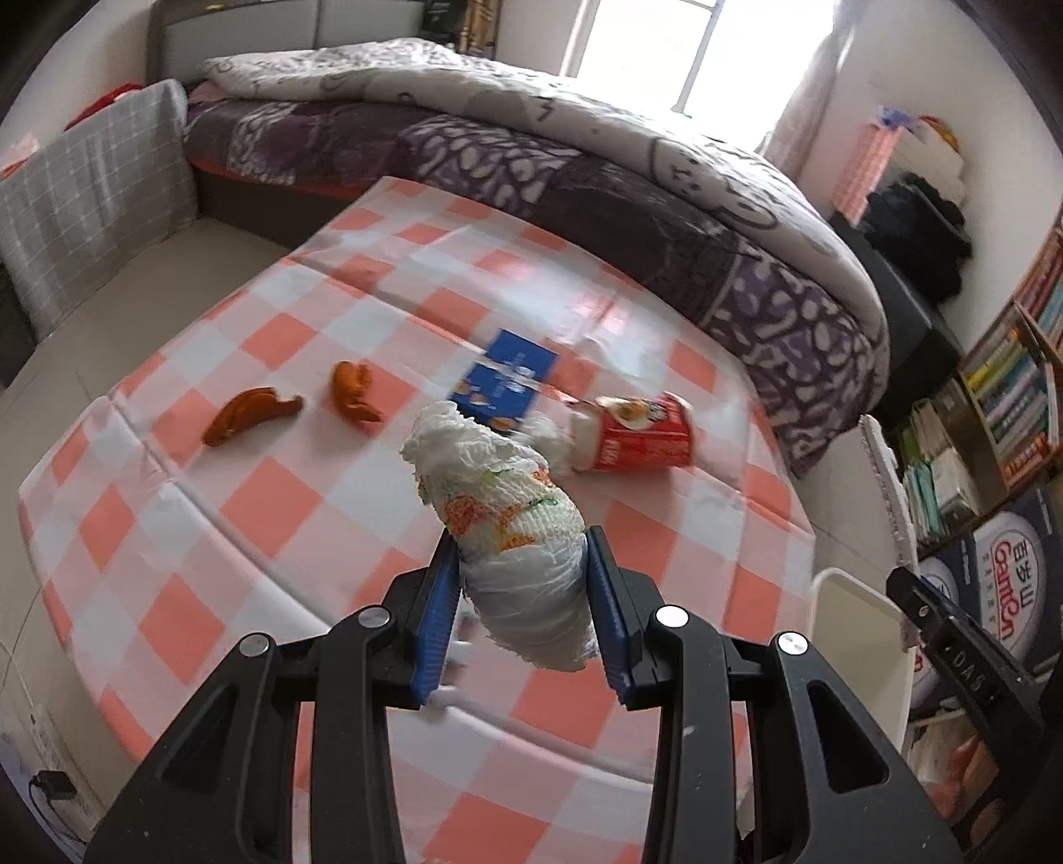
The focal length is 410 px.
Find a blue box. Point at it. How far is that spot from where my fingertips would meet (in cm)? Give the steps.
Where the fingertips would meet: pixel (522, 547), depth ~ 13.1 cm
Blue box: pixel (496, 394), depth ~ 30.8 cm
Forward = object depth - fingertip depth = 30.8 - 13.1 = 17.7 cm
Right of the fingertips ~ -2.0 cm
Down from the fingertips ~ -7.0 cm
Distance = sqrt(forward**2 + right**2 + down**2) = sqrt(17.7**2 + (-2.0)**2 + (-7.0)**2) = 19.1 cm
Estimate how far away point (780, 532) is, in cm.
31.6
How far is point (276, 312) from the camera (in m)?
0.333
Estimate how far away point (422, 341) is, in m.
0.347
